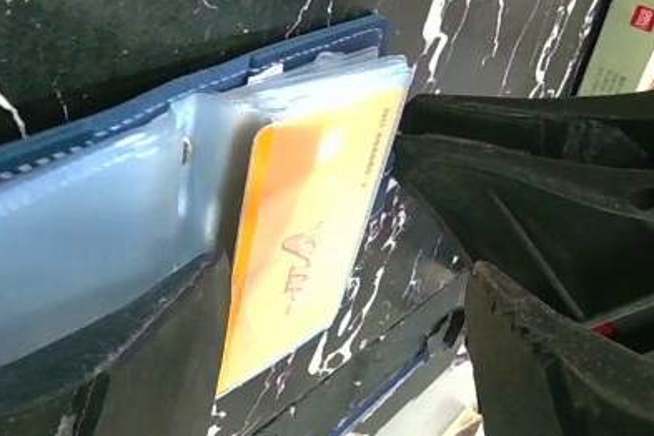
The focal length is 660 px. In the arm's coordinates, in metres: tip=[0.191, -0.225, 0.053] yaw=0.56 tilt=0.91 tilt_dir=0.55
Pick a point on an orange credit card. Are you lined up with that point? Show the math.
Orange credit card: pixel (315, 173)
Where the gripper would land if lowered vertically: (279, 225)
Gap right in the image ≈ 0.014 m
Gap up in the image ≈ 0.007 m
Image right, in the arm's axes = (cos(yaw), sin(yaw)) = (cos(0.56), sin(0.56)) = (0.847, 0.531)
Image up, in the arm's axes = (-sin(yaw), cos(yaw)) = (-0.531, 0.847)
Move = gap right × image right + gap up × image up = 0.014 × (0.847, 0.531) + 0.007 × (-0.531, 0.847) = (0.008, 0.013) m
Target = tip + move = (0.191, -0.225) + (0.008, 0.013) = (0.199, -0.212) m
Length of the move = √(0.008² + 0.013²) = 0.015 m
Lined up (within 0.02 m)? 0.015 < 0.02, so yes
